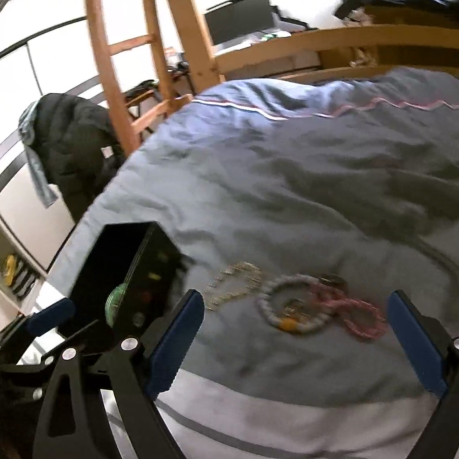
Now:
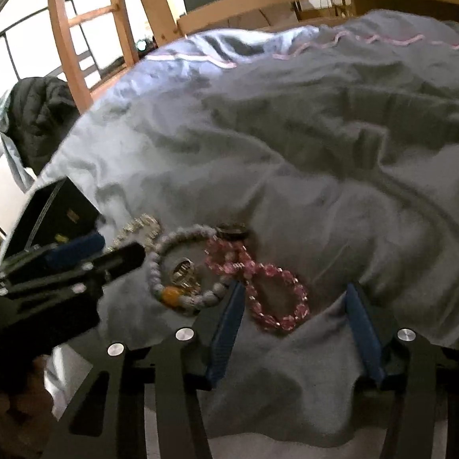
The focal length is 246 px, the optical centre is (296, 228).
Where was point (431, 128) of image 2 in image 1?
[452, 205]
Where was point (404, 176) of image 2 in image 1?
[435, 243]
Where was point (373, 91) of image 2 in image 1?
[414, 175]
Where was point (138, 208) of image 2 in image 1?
[234, 255]
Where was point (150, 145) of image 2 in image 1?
[228, 197]
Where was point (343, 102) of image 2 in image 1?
[394, 184]
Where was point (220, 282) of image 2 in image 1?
[325, 313]
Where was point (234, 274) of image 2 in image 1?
[336, 308]
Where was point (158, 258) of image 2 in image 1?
[268, 297]
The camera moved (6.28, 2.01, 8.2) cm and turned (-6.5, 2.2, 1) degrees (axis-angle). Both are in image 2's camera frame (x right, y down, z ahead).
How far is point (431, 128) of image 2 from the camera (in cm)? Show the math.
Match in image 1: (452, 205)
Lens distortion: too large to triangulate
Depth by eye ≈ 15.3 cm
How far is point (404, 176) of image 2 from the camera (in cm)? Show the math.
Match in image 1: (435, 243)
Lens distortion: too large to triangulate
Depth by eye ≈ 13.8 cm
